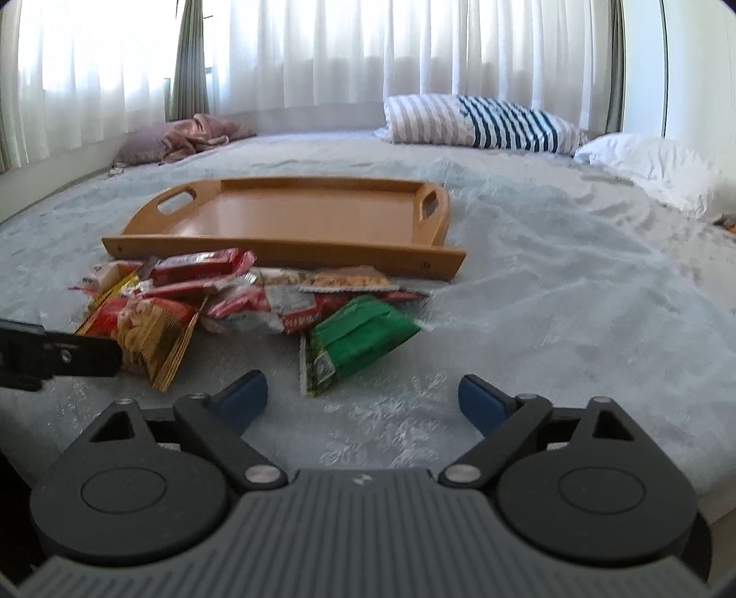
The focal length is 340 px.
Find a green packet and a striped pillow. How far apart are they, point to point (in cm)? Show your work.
Green packet: at (360, 338), depth ≈ 16.8 cm
Striped pillow: at (482, 122), depth ≈ 116.2 cm
Gap across the image ≈ 82.5 cm
Depth gap = 116.2 - 16.8 = 99.4 cm
Distance = sqrt(gap across the image^2 + depth gap^2) = sqrt(82.5^2 + 99.4^2) = 129.2 cm
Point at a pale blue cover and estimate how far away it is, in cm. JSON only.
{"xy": [552, 284], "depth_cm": 25.1}
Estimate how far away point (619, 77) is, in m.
1.162
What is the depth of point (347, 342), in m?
0.169
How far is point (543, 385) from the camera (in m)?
0.161
